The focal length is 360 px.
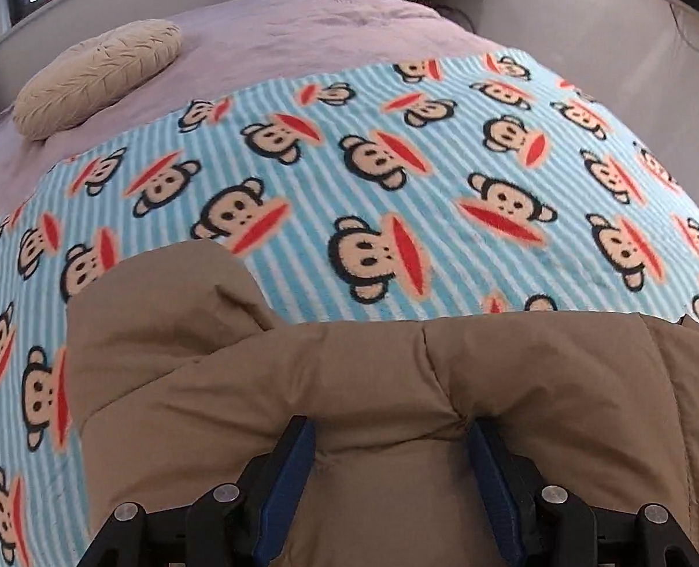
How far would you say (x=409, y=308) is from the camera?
0.731 ft

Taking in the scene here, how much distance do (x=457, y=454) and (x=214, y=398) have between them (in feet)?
0.292

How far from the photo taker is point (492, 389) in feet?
0.352

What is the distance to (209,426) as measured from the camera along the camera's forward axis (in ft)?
0.378

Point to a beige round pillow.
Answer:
(102,78)

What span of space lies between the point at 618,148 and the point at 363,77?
32.9 cm

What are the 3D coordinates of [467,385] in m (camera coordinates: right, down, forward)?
(0.039, 0.034, 0.111)

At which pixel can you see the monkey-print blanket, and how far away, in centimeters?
(391, 171), 29.6 centimeters

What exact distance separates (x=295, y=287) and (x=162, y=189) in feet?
0.587

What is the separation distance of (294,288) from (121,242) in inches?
6.59

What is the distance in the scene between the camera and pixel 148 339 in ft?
0.454

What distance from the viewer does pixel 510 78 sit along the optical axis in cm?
40.2

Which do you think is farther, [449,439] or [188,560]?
[449,439]

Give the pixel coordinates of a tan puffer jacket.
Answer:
(391,367)

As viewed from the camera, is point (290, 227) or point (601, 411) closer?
point (601, 411)

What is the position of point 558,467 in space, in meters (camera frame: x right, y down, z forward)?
(0.068, 0.059, 0.090)

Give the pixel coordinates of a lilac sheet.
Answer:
(304, 26)

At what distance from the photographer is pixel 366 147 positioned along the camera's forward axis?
31.4 centimetres

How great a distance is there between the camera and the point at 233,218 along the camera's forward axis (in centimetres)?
26.9

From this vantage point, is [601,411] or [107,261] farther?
[107,261]

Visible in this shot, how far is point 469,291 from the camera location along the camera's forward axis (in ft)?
0.759
